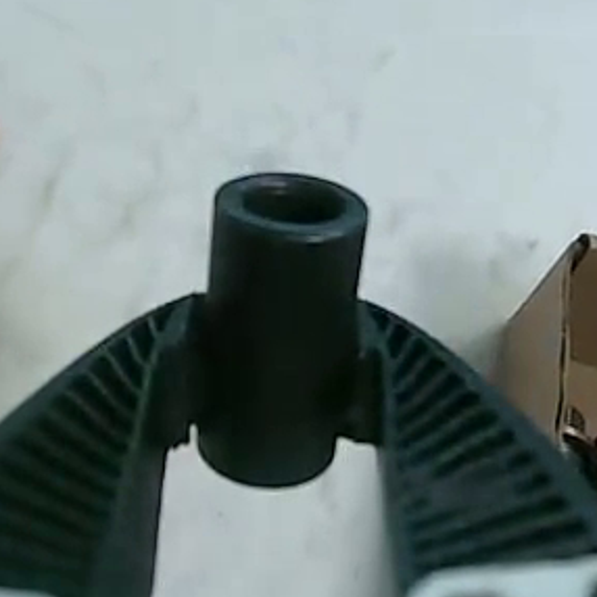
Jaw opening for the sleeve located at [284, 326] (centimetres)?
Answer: 2.1 centimetres
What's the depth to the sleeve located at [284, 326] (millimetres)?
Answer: 121 millimetres
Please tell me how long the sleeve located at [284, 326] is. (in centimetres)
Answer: 4.4 centimetres
